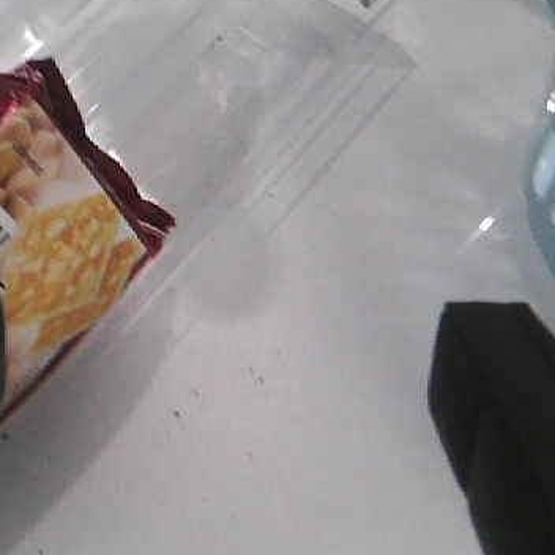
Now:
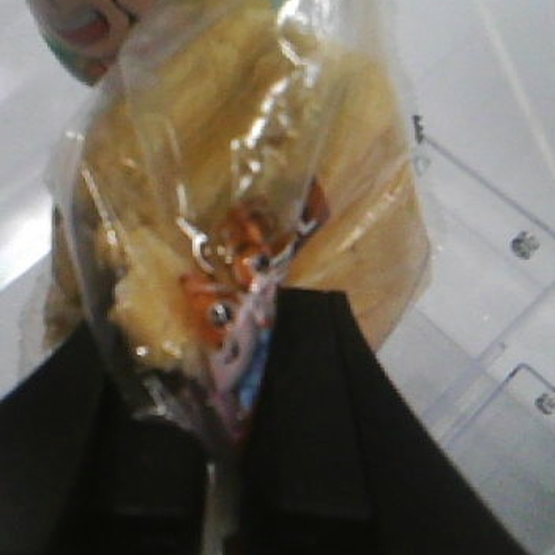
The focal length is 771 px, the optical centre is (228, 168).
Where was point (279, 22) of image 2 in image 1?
out of view
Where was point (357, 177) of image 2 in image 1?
out of view
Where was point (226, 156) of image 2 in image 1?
out of view
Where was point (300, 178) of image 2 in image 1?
out of view
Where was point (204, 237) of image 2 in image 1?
out of view
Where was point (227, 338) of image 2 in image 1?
out of view
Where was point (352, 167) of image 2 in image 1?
out of view
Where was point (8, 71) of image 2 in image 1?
out of view
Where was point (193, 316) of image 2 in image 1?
out of view
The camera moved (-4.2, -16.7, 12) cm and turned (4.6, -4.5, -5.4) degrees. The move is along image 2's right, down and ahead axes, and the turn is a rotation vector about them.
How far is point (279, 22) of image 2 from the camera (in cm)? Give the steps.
Same point in image 1: out of view, so can't triangulate
Estimated depth ≈ 12.7 cm
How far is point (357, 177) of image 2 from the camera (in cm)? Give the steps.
Same point in image 1: out of view, so can't triangulate
Estimated depth ≈ 12.8 cm
